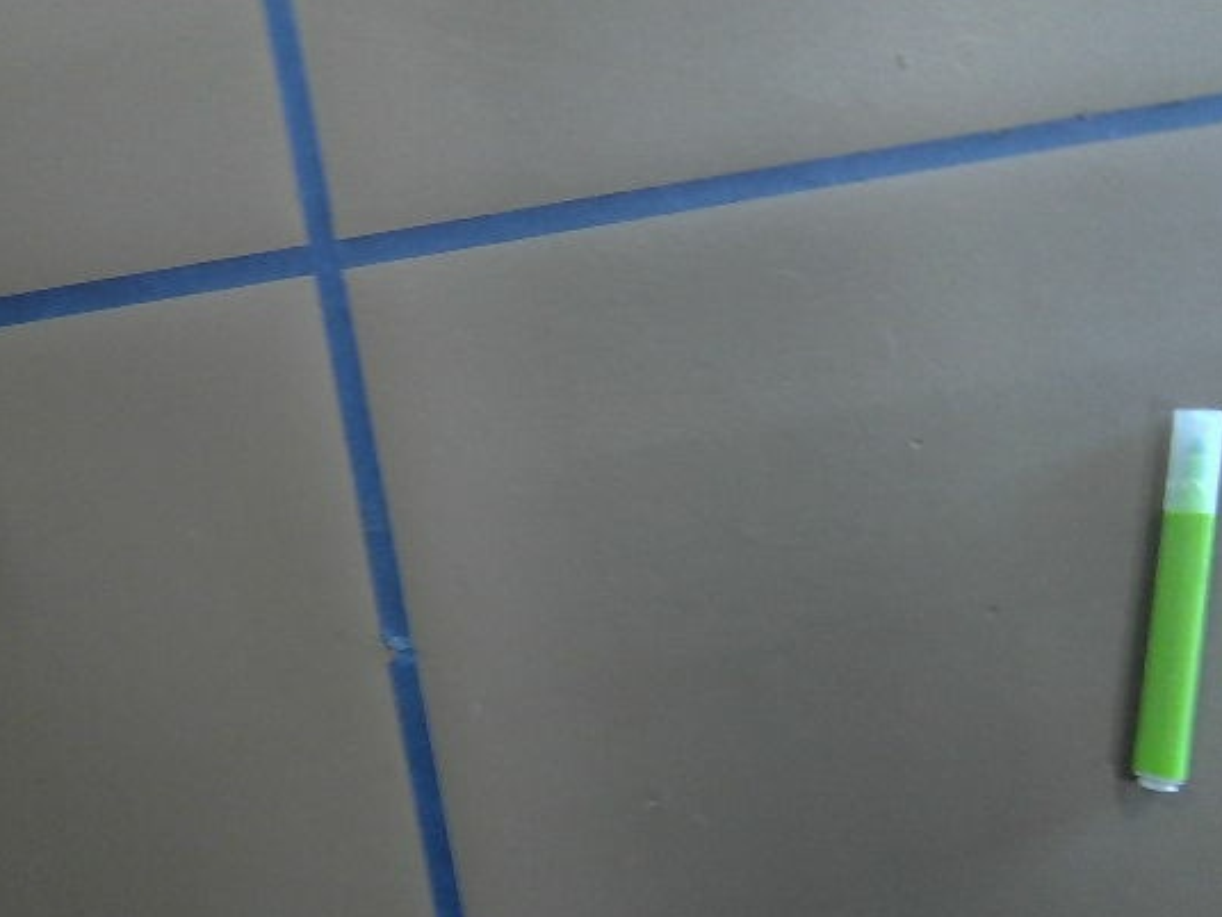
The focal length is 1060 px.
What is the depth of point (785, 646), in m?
0.371
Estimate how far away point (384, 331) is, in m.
0.360
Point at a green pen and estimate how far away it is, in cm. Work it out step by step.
Pixel: (1175, 598)
Edge pixels: (1156, 790), (1201, 411)
Span in pixels = sqrt((1201 - 1156)^2 + (790 - 411)^2) = 382 px
Actual span: about 13.5 cm
Distance from the camera = focal length * actual span / span in pixels = 1060 * 13.5 / 382 = 37.5 cm
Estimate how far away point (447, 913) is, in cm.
36.9
